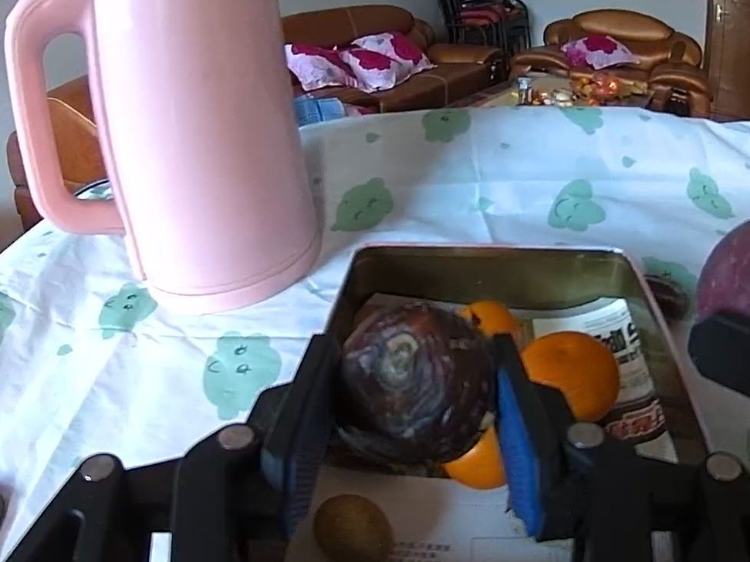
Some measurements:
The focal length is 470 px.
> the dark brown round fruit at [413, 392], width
My estimate is 35 millimetres.
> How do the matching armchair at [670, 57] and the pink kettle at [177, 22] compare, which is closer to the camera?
The closer one is the pink kettle.
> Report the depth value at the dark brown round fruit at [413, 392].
It's roughly 97 millimetres from the lens.
